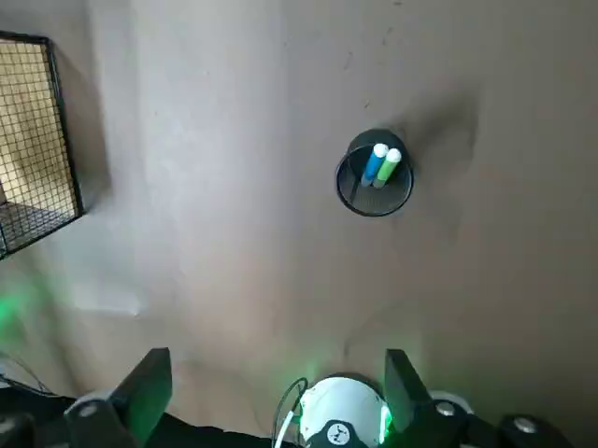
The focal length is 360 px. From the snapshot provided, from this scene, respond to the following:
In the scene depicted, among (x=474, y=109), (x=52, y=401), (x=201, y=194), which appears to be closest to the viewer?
(x=474, y=109)

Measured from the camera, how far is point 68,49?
1.738 feet

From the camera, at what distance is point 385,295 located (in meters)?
0.598

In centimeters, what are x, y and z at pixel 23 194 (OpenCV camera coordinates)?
(-50.0, -5.6, 64.8)

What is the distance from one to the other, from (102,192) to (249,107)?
32.4cm

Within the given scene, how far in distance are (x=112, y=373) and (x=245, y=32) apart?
83.2 centimetres

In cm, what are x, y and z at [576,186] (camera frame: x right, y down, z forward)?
(35.4, -5.1, 46.0)

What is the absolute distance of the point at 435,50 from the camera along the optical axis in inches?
16.86

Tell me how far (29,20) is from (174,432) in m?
0.885

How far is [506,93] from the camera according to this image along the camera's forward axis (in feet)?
1.415

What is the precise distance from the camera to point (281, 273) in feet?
2.053

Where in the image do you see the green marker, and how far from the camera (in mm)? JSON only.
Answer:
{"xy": [388, 168], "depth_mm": 404}

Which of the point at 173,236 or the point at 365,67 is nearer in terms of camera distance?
the point at 365,67

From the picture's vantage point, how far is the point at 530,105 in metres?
0.431

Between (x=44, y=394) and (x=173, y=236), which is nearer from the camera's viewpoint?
(x=173, y=236)

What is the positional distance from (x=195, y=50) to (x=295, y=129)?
6.76 inches

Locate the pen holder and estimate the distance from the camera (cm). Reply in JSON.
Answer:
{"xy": [374, 202], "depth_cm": 46.5}

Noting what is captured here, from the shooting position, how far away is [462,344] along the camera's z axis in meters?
0.609

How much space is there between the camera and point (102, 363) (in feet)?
2.841
